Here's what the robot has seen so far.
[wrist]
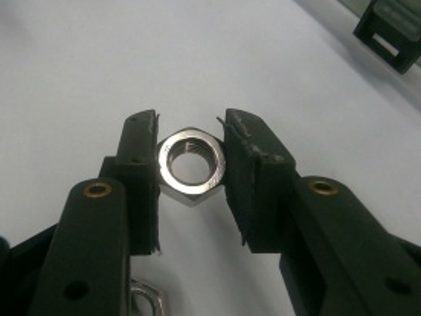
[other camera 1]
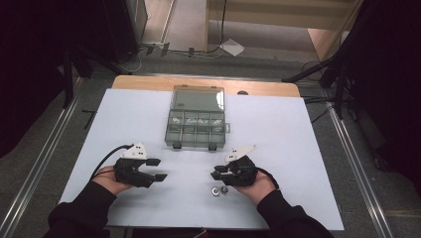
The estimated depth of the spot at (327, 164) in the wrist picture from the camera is 13.4 cm.
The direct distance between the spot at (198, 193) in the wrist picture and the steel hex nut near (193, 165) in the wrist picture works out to 3.9 cm.
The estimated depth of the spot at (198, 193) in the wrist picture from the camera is 9.2 cm.
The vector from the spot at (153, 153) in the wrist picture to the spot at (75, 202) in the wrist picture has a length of 2.4 cm.
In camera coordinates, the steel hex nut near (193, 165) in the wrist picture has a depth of 13.1 cm.
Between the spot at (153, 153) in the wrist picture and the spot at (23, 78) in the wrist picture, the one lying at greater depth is the spot at (23, 78) in the wrist picture.
